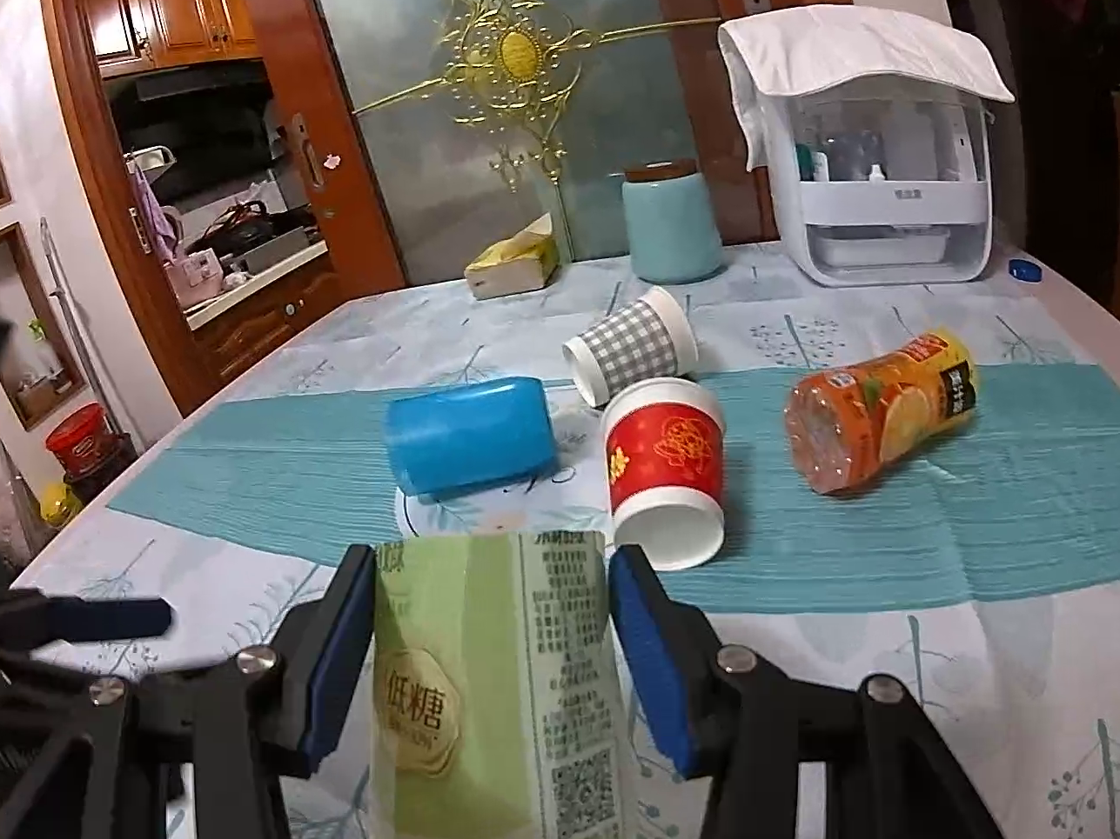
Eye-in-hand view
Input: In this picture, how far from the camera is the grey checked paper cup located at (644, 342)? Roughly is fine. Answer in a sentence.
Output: From the lens, the grey checked paper cup located at (644, 342) is about 14 in away.
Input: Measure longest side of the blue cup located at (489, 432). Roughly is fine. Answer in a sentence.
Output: Taking its longest dimension, the blue cup located at (489, 432) measures about 4 in.
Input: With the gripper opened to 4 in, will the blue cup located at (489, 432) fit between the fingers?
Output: Yes
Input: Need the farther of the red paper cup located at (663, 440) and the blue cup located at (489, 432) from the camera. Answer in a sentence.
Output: Of the red paper cup located at (663, 440) and the blue cup located at (489, 432), the one farther from the camera is the blue cup.
